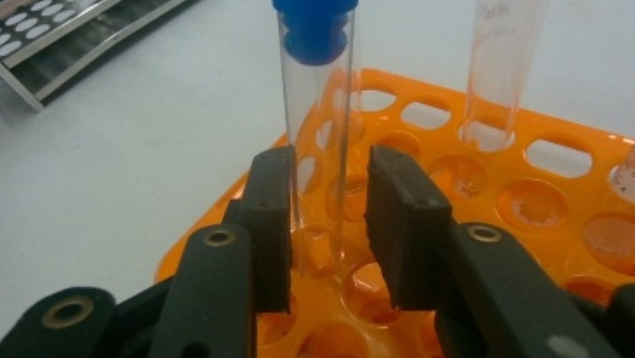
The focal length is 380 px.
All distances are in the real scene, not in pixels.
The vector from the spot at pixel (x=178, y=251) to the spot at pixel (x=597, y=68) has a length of 22.5 centimeters.
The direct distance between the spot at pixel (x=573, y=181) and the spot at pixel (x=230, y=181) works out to 15.2 centimeters.
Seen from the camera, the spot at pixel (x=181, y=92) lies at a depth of 26.5 centimeters.
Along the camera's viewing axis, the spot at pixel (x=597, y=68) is 20.5 centimeters out.
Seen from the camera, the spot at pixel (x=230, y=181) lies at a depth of 20.4 centimeters.
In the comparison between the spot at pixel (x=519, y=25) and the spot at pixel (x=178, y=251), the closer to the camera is the spot at pixel (x=519, y=25).
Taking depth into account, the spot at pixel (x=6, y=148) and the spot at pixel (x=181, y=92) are 13.6 centimeters apart.
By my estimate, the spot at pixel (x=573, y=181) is 11.3 centimeters from the camera.
